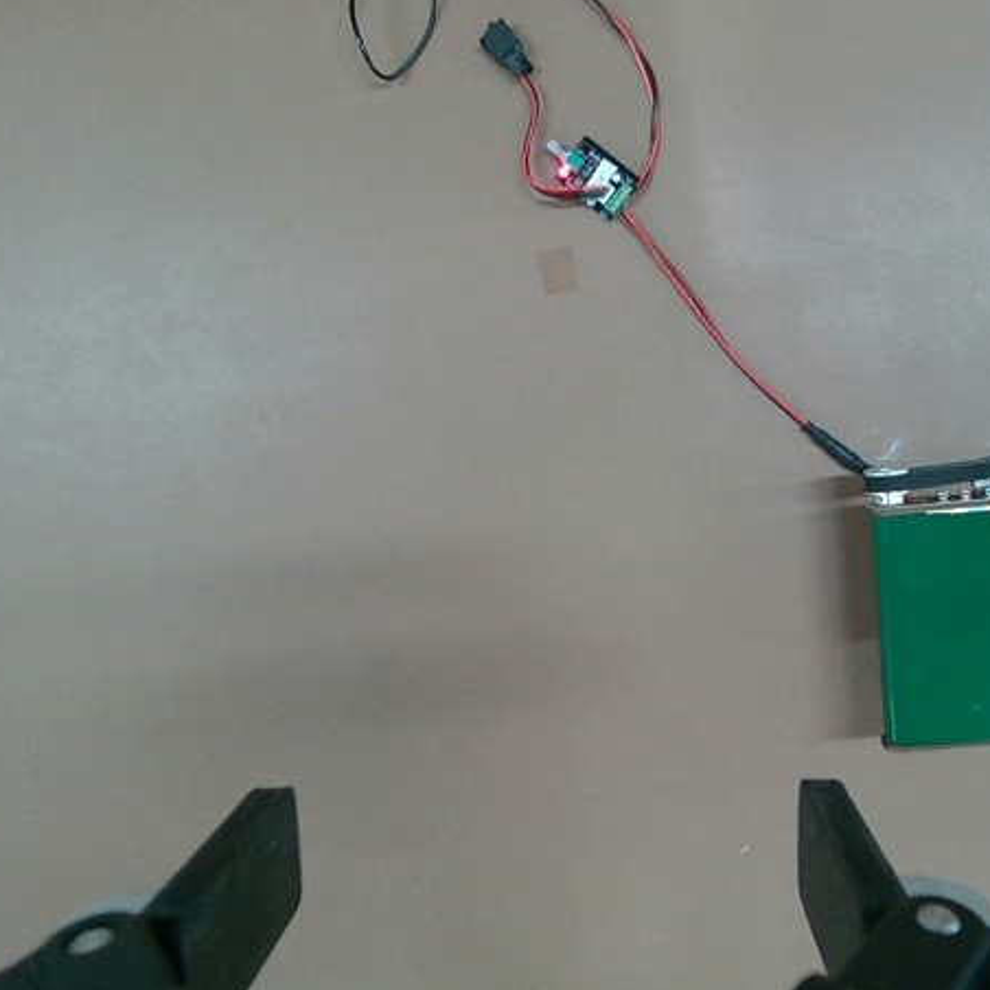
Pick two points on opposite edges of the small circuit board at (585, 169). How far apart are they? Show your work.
Physical size ≈ 6.5 cm
Opposite edges: (551, 143), (627, 202)
Apparent size = √((627 − 551)² + (202 − 143)²) = 96 px
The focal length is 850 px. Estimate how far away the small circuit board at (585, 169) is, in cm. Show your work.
Depth = focal length × physical size ÷ apparent size = 850 × 6.5 ÷ 96 = 57.6 cm
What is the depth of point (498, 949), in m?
0.640
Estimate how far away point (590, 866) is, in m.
0.628
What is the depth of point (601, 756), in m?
0.618
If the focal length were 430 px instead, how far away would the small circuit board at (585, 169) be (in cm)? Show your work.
Depth = focal length × physical size ÷ apparent size = 430 × 6.5 ÷ 96 = 29.1 cm
